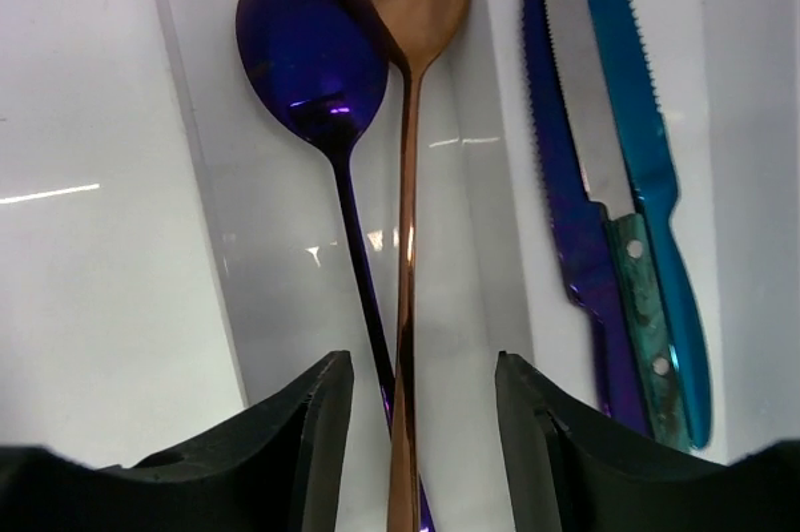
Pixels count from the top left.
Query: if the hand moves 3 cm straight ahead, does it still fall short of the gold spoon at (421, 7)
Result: Yes.
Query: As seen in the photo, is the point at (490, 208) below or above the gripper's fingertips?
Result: Above.
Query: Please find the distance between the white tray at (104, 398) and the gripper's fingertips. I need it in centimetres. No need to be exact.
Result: 9 cm.
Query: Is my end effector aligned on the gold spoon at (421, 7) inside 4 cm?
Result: No.
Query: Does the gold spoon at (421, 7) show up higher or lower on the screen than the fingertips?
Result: Higher.
